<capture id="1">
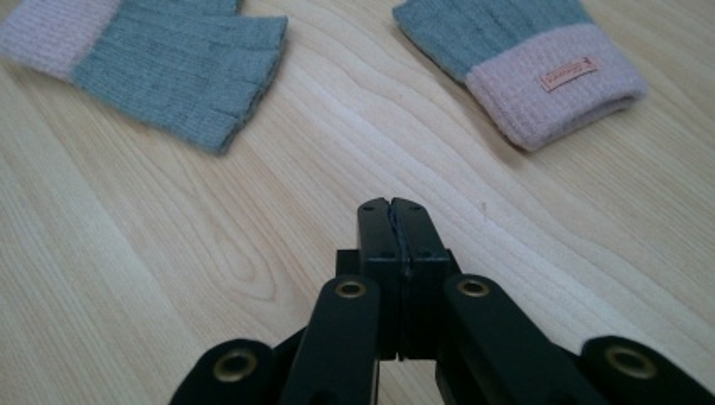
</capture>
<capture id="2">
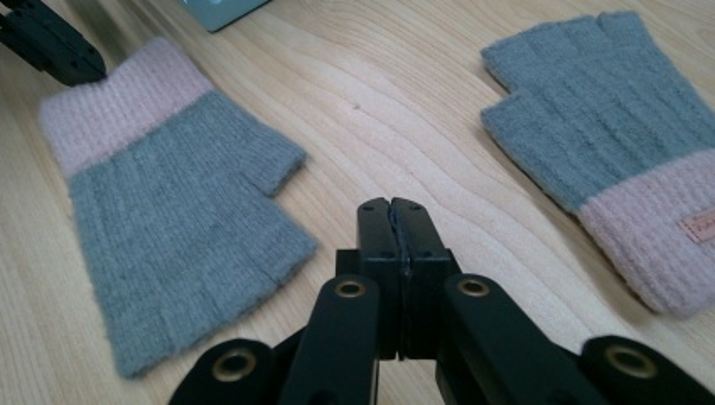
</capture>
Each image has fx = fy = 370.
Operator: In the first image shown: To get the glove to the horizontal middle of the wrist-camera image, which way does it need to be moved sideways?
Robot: left
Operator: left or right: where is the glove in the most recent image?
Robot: left
